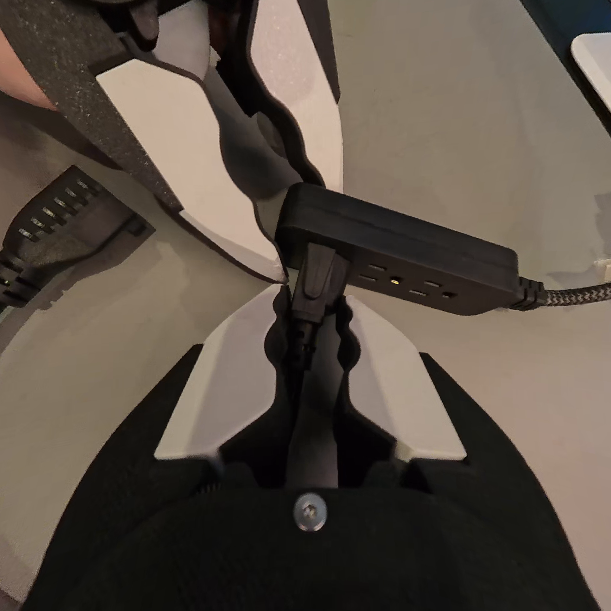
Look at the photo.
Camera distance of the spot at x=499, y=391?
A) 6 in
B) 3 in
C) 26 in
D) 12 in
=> A
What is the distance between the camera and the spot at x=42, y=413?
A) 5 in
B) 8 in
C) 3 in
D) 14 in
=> A
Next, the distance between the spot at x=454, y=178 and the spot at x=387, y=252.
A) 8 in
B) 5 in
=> B
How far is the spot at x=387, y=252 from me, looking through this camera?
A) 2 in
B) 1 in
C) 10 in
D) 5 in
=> D
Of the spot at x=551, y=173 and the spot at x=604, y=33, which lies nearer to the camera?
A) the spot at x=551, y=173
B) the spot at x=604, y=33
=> A
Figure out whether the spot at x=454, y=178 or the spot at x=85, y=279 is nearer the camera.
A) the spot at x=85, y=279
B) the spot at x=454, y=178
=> A
